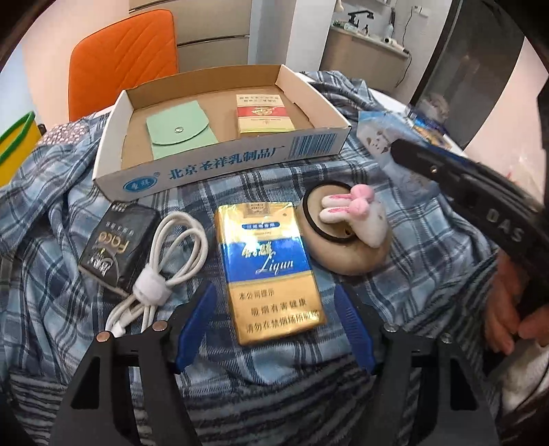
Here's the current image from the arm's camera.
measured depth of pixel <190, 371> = 10.2 cm
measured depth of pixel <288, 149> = 18.1 cm
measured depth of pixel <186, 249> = 13.4 cm
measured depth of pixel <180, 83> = 22.2 cm
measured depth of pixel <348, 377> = 10.1 cm
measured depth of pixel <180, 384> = 9.6 cm
